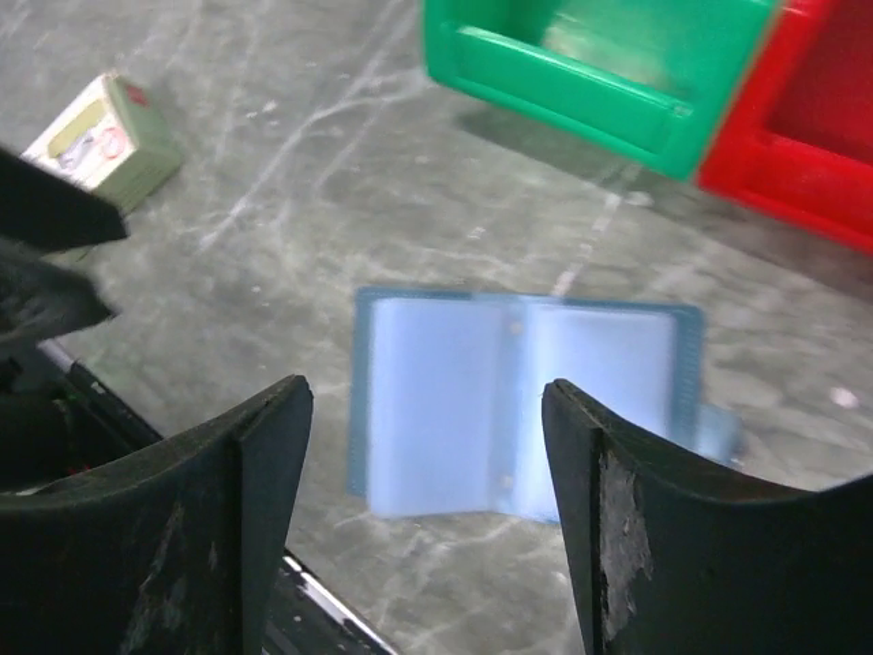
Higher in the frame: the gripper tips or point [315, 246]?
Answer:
point [315, 246]
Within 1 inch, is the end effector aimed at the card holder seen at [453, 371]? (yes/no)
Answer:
no
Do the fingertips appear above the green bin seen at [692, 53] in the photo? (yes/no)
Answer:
no
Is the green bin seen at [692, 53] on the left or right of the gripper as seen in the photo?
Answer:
right
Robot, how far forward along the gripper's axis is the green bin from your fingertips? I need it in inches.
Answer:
5.7 inches
